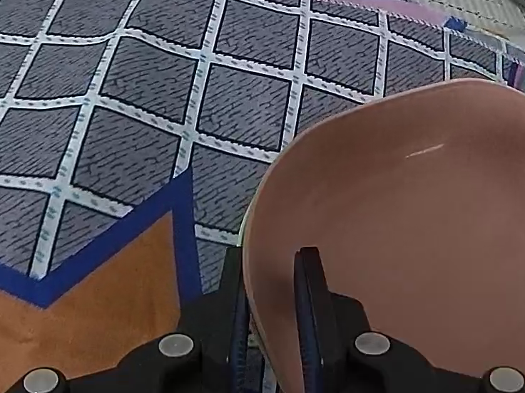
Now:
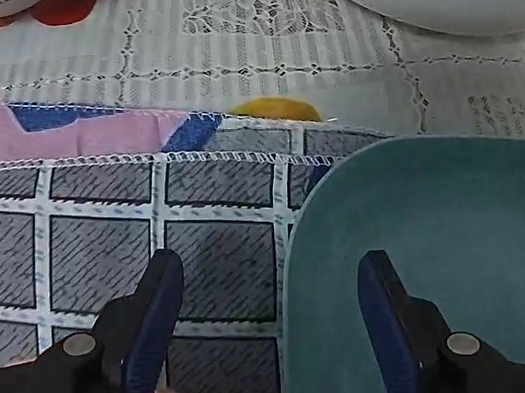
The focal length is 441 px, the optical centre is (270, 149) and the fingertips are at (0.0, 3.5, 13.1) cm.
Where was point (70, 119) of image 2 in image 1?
out of view
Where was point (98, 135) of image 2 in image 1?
[406, 8]
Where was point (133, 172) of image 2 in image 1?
[433, 33]
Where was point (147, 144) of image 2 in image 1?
[435, 22]
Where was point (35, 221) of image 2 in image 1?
[379, 40]
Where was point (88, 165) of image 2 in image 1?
[409, 20]
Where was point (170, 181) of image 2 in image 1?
[451, 44]
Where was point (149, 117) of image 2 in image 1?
[429, 10]
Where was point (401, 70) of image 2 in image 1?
out of view
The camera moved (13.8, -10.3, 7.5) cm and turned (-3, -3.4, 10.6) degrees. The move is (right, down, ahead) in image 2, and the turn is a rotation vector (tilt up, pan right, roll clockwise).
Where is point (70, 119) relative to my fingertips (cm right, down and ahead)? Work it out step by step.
In image 1: out of view, so can't triangulate
Depth by eye ≈ 15.7 cm
Right of the camera ≈ -7.7 cm
Down from the camera ≈ -1.1 cm
Offset = (right, down, depth) - fingertips = (-7.7, -1.1, 15.7) - (0.0, 3.5, 13.1) = (-7.7, -4.6, 2.6) cm
Is that point where the fingertips would close? no
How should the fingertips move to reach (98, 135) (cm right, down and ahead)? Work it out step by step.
In image 1: (406, 8)
Lens distortion: too large to triangulate
Depth by eye ≈ 15.2 cm
Right of the camera ≈ -6.3 cm
Down from the camera ≈ -0.5 cm
Offset = (right, down, depth) - fingertips = (-6.3, -0.5, 15.2) - (0.0, 3.5, 13.1) = (-6.3, -4.0, 2.1) cm
Is that point where the fingertips would close? no
